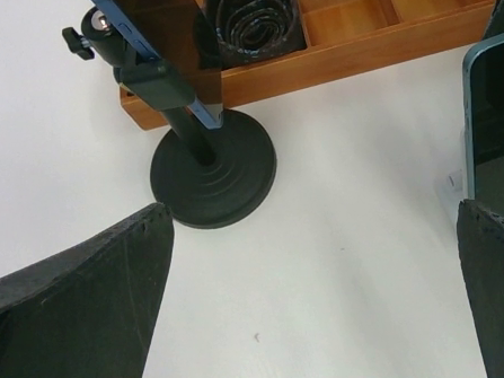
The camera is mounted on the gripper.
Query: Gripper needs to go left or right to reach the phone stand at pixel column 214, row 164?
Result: Left, I think.
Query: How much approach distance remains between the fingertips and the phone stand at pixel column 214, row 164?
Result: Estimated 17.7 cm.
